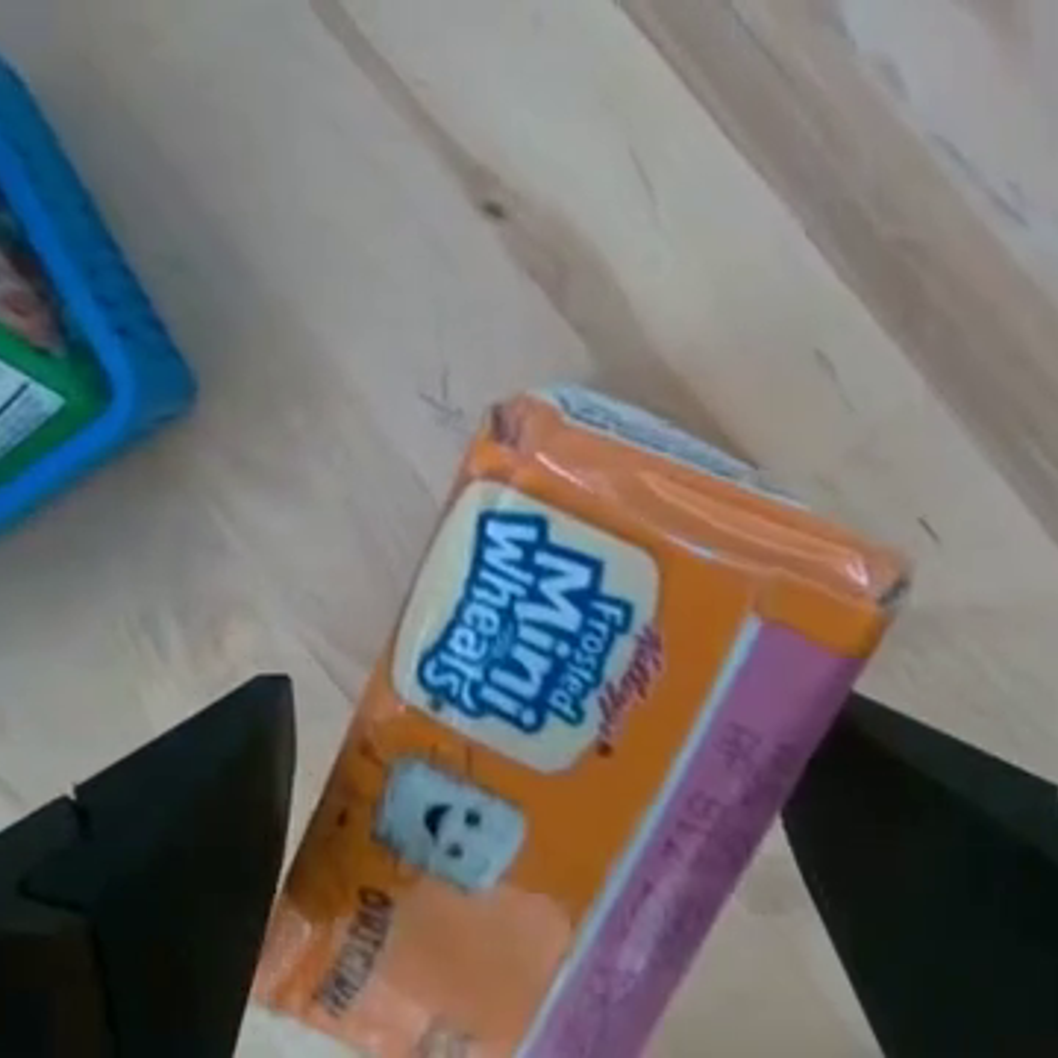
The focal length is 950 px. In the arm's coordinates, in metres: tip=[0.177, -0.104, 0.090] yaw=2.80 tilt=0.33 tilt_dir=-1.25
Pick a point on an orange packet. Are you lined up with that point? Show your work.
Orange packet: pixel (648, 615)
Spot straight below the gripper: (524, 704)
Offset right in the picture ≈ 0.013 m
Offset up in the picture ≈ 0.015 m
Picture right, in the arm's axes = (cos(yaw), sin(yaw)) = (cos(2.80), sin(2.80)) = (-0.942, 0.335)
Picture up, in the arm's axes = (-sin(yaw), cos(yaw)) = (-0.335, -0.942)
Move = offset right × picture right + offset up × picture up = 0.013 × (-0.942, 0.335) + 0.015 × (-0.335, -0.942) = (-0.017, -0.010) m
Target = tip + move = (0.177, -0.104) + (-0.017, -0.010) = (0.160, -0.114) m
Length of the move = √((-0.017)² + (-0.010)²) = 0.01972 m
Lined up (within 0.02 m)? 0.01972 < 0.02, so yes
